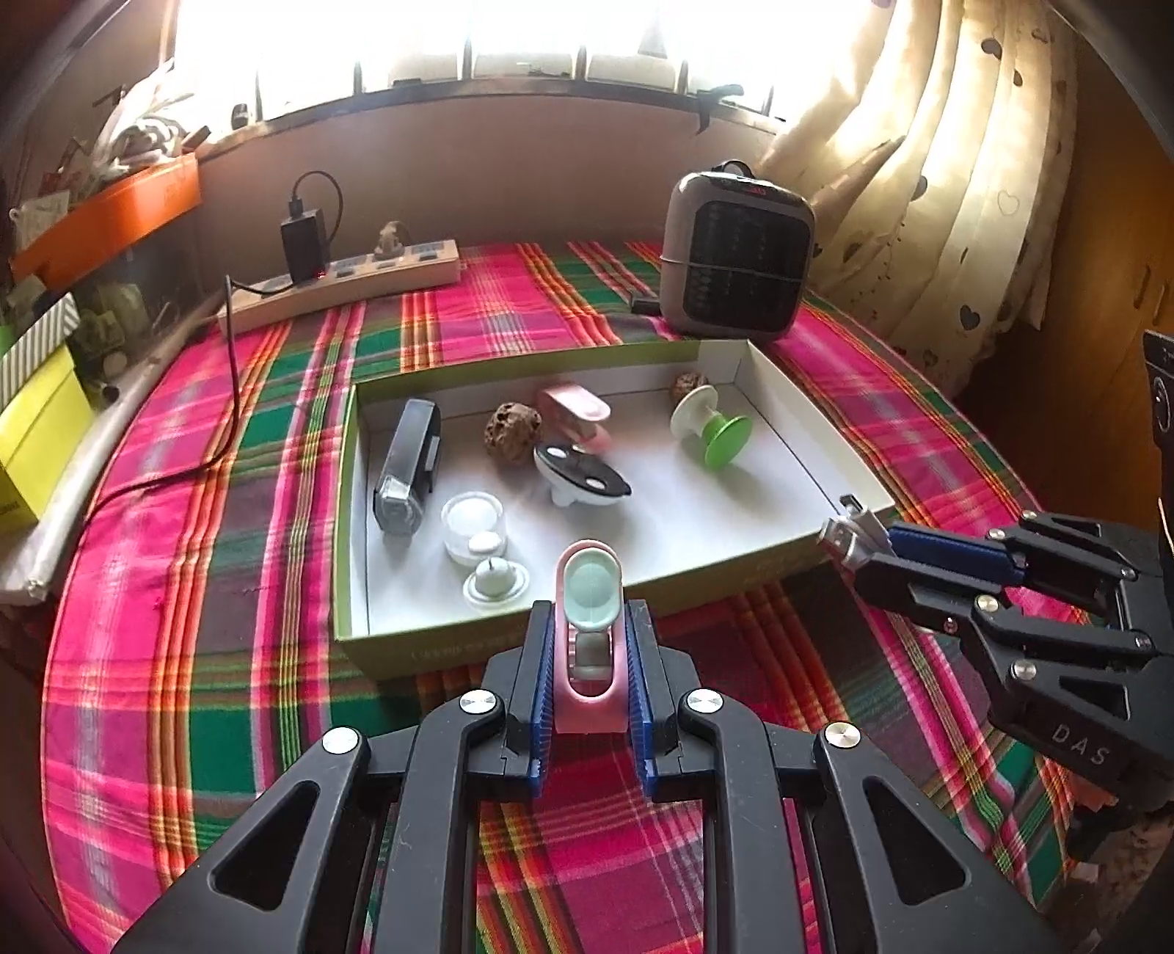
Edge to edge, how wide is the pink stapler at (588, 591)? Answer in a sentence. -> Measured across, the pink stapler at (588, 591) comes to 1.7 cm.
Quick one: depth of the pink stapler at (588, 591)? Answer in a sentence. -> The scene depth at the pink stapler at (588, 591) is 11.1 cm.
